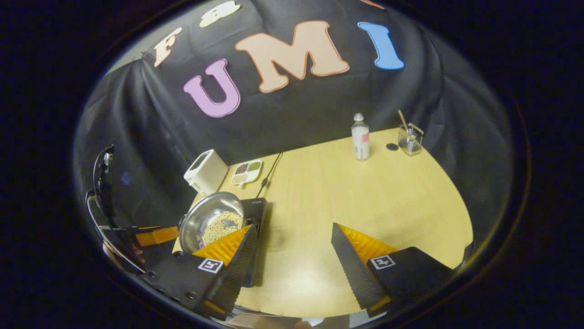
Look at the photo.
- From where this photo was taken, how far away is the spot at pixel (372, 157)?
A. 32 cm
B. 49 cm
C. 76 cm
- B
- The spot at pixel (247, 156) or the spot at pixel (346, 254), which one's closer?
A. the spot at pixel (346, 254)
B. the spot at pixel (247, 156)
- A
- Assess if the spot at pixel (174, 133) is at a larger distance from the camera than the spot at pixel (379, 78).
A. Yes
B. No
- A
